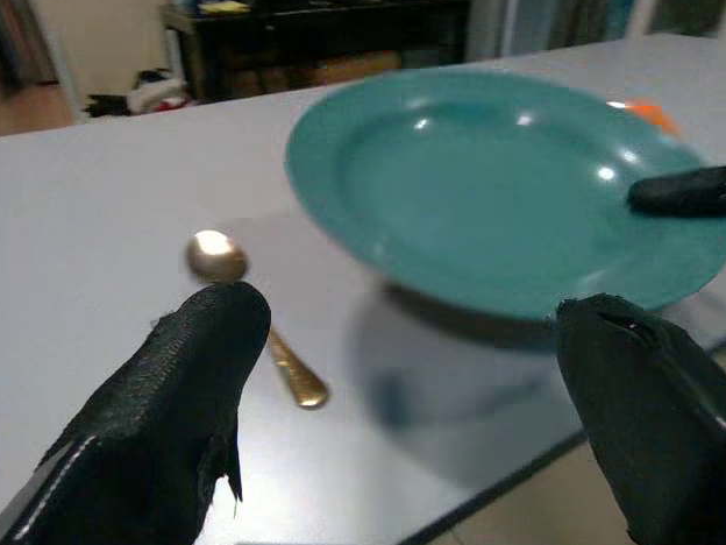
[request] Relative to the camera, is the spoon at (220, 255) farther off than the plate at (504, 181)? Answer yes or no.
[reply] Yes.
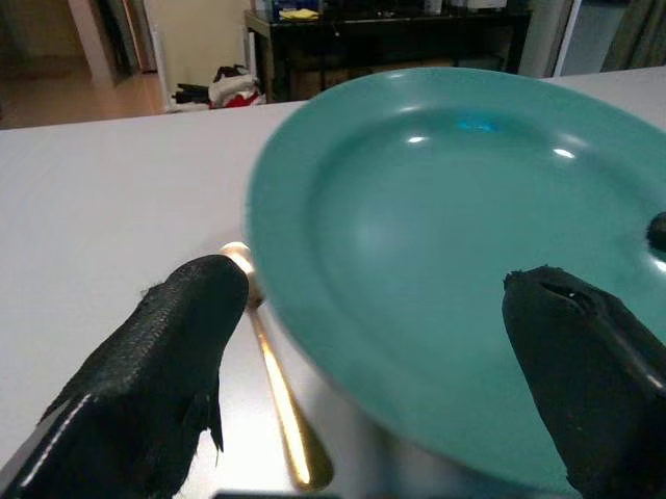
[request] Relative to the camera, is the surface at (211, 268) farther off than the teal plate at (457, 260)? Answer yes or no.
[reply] No.
